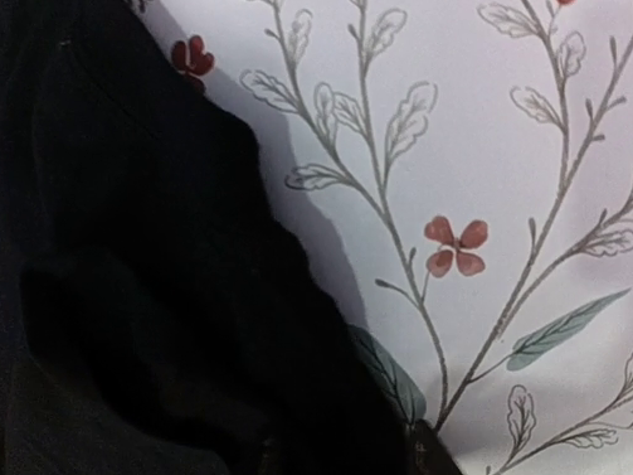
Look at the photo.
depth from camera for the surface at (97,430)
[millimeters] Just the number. 139
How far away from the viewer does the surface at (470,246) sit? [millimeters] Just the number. 83
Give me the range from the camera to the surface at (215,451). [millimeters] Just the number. 114
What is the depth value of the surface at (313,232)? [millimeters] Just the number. 97
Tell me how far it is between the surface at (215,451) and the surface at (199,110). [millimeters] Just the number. 95
